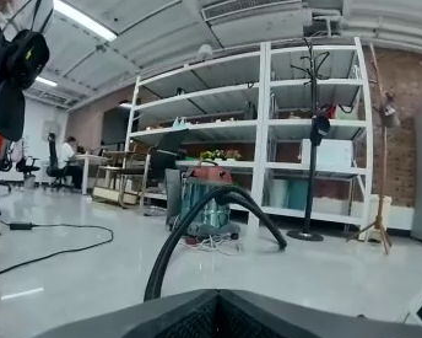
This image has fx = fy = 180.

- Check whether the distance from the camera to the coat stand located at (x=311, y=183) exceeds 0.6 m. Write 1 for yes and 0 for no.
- 1
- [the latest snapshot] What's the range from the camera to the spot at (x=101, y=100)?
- 4.73 m.
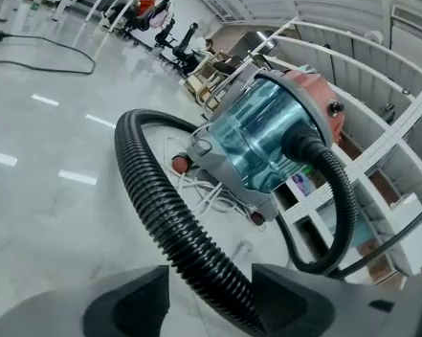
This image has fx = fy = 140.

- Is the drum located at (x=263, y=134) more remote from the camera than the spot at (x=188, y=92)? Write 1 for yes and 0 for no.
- 0
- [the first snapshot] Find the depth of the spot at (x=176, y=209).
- About 1.19 m from the camera.
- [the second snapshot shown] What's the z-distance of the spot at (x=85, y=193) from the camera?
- The camera is 0.17 m from the spot at (x=85, y=193).
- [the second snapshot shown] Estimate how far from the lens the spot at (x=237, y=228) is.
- Estimated at 0.38 m.
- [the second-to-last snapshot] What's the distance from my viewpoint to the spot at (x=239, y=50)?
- Depth: 2.80 m.
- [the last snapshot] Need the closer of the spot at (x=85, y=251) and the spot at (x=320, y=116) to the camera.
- Pretty sure it's the spot at (x=85, y=251).
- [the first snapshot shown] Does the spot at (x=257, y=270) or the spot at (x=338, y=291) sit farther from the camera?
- That would be the spot at (x=257, y=270).
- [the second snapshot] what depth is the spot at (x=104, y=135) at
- Around 0.28 m.
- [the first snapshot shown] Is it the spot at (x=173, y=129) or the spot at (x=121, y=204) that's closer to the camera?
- I'd say the spot at (x=121, y=204).
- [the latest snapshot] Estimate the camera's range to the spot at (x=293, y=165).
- About 0.34 m.
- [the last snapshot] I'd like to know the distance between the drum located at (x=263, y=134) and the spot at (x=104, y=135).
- 0.35 m
